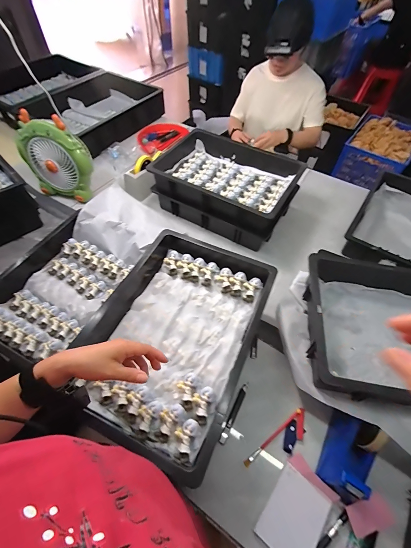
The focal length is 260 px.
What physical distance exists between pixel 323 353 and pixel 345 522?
0.305m

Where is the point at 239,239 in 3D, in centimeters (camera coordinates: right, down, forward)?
(11.2, -11.3, 86.4)

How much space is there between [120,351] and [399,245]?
898 millimetres

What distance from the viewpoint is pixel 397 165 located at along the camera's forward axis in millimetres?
1968

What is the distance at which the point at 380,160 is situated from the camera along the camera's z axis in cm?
203.7

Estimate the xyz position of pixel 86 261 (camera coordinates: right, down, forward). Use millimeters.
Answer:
(-389, -40, 856)

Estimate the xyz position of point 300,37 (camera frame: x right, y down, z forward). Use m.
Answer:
(0.367, -0.918, 1.012)

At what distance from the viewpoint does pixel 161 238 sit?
2.261 feet

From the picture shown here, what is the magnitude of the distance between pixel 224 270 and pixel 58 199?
961 millimetres

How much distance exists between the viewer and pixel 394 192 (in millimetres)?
1000

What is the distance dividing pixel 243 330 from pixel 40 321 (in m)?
0.571

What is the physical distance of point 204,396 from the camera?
47.9cm

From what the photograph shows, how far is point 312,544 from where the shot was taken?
45.3 centimetres

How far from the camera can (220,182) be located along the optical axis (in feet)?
3.101

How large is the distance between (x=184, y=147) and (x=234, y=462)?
3.434 ft

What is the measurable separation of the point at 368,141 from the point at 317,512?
245.0 centimetres

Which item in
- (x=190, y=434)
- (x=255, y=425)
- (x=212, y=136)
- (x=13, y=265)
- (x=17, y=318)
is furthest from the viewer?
(x=212, y=136)

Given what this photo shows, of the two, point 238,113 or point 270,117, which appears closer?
point 270,117

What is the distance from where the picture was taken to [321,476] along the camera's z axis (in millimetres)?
491

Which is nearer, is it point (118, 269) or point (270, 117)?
point (118, 269)

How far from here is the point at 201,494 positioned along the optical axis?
505mm

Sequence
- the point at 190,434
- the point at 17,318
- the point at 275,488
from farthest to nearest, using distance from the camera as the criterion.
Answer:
the point at 17,318
the point at 275,488
the point at 190,434

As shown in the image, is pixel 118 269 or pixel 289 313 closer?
pixel 289 313
